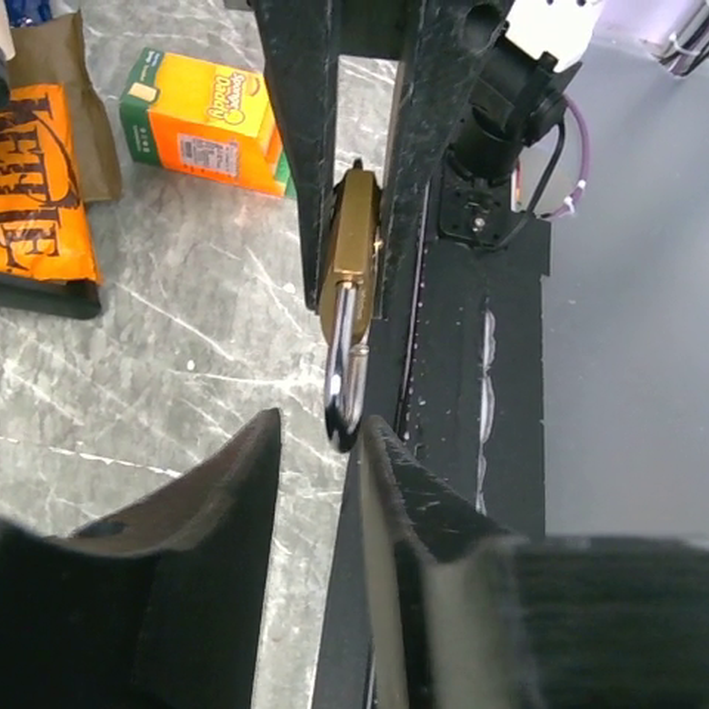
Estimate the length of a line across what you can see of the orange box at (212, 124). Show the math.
True span: about 9.3 cm
Edges: (201, 174), (226, 66)
Span in the image = sqrt((226 - 201)^2 + (174 - 66)^2) = 111 px
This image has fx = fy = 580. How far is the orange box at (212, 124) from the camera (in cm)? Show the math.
Depth = focal length * true span / span in the image = 580 * 9.3 / 111 = 48.6 cm
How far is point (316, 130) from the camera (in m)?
0.130
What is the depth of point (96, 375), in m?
0.434
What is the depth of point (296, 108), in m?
0.127
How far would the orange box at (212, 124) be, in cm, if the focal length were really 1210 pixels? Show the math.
Depth = focal length * true span / span in the image = 1210 * 9.3 / 111 = 101.4 cm
